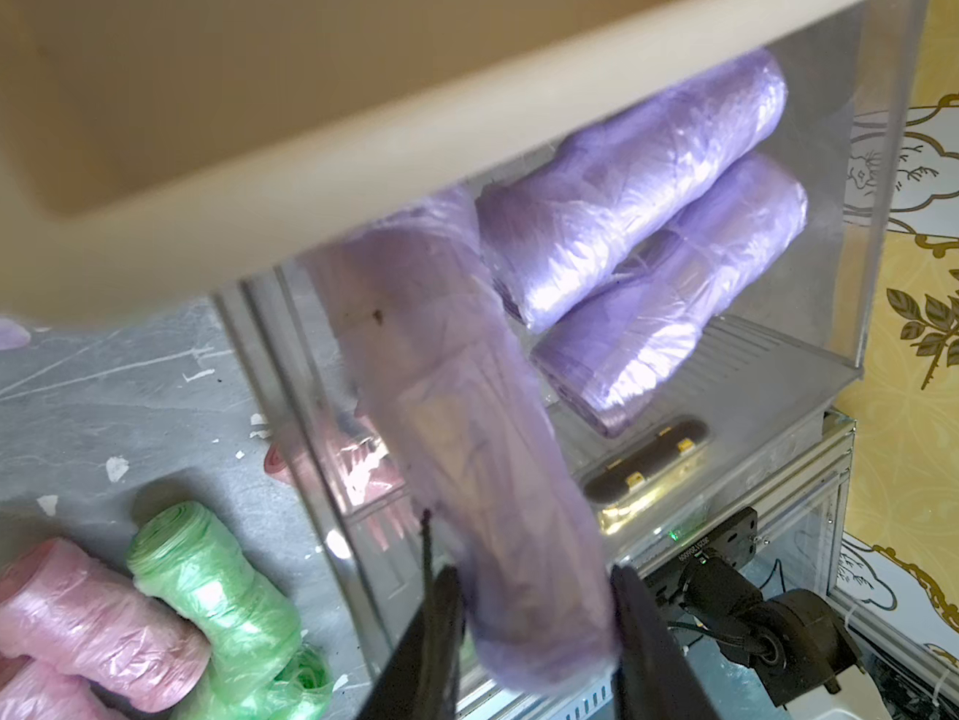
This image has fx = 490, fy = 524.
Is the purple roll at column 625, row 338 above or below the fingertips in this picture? The purple roll at column 625, row 338 appears above the fingertips in the picture.
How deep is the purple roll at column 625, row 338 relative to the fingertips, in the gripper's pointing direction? Moving straight along its axis, the tool tip reaches the level of the purple roll at column 625, row 338 after 68 mm.
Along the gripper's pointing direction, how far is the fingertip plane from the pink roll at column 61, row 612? The gripper's remaining advance to be level with the pink roll at column 61, row 612 is 80 mm.
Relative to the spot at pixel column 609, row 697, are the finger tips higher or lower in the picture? In the picture, the finger tips appear higher than the spot at pixel column 609, row 697.
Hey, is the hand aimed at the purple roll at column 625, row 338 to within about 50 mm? Yes.
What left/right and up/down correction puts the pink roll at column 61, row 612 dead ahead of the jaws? The end effector points straight at the pink roll at column 61, row 612 after shifting 214 mm left and 124 mm down.
